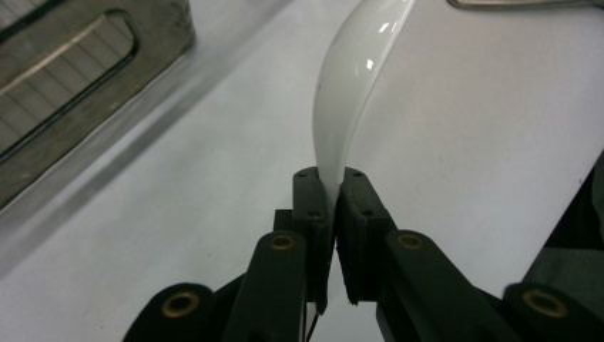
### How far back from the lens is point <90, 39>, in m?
about 0.110 m

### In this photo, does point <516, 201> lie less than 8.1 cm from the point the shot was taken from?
no

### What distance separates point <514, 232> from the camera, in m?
about 0.197 m

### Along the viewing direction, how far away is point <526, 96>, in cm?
about 21.6 cm

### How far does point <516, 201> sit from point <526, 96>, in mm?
about 77 mm

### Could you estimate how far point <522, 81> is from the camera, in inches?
about 8.6 in

